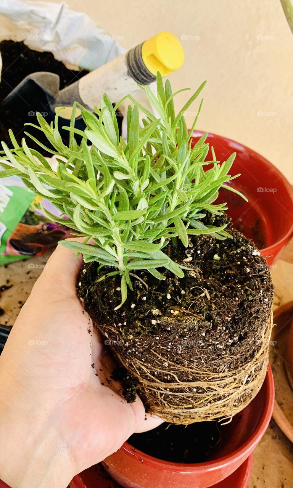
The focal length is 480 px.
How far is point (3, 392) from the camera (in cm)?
27.6
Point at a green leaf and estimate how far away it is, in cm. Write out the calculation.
Location: (88, 250)
Opposite edges: (59, 241), (116, 261)
Size in pixels = sqrt((116 - 59)**2 + (261 - 241)**2) = 60 px
True size ~ 3.1 cm
Distance from the camera = focal length * true size / size in pixels = 480 * 3.1 / 60 = 24.8 cm
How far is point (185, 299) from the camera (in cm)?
26.2
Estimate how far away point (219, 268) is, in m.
0.28
